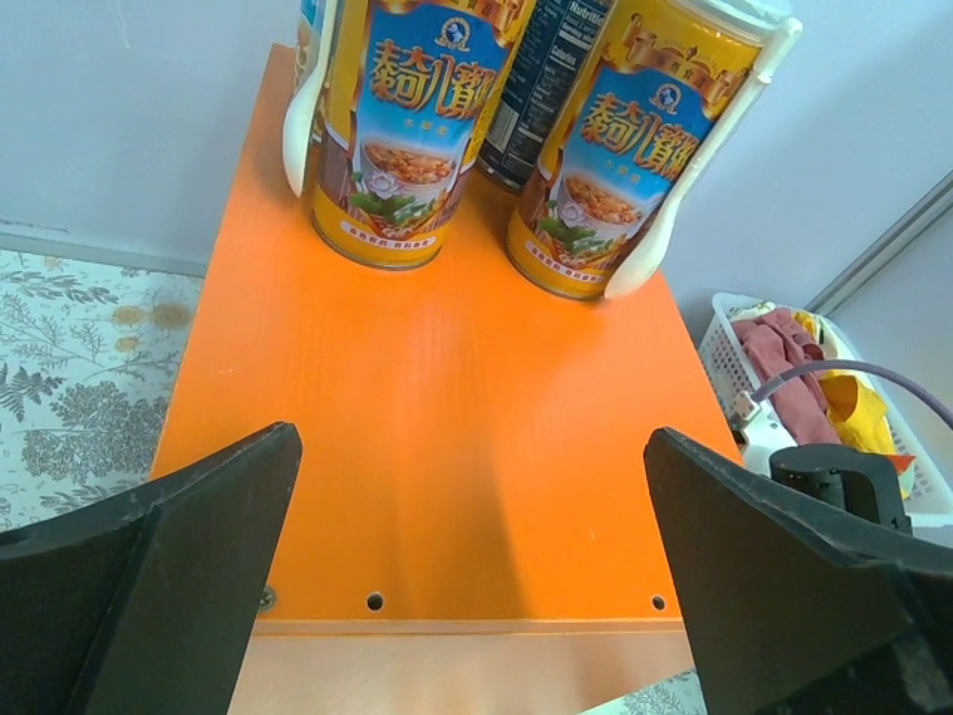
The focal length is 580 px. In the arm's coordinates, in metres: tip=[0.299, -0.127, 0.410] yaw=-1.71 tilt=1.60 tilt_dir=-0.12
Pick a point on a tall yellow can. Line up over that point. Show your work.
Tall yellow can: at (666, 66)
Where the gripper would land: (408, 530)
Offset right in the picture ≈ 0.052 m
Offset up in the picture ≈ 0.134 m
Picture right, in the arm's axes = (cos(yaw), sin(yaw)) = (cos(-1.71), sin(-1.71)) = (-0.139, -0.990)
Picture up, in the arm's axes = (-sin(yaw), cos(yaw)) = (0.990, -0.139)
Move = offset right * picture right + offset up * picture up = 0.052 * (-0.139, -0.990) + 0.134 * (0.990, -0.139) = (0.125, -0.070) m
Goal = tip + move = (0.299, -0.127) + (0.125, -0.070) = (0.424, -0.197) m
Length of the move = sqrt(0.125^2 + (-0.070)^2) = 0.143 m
Lined up before the move (within 0.02 m)? 0.143 >= 0.02, so no
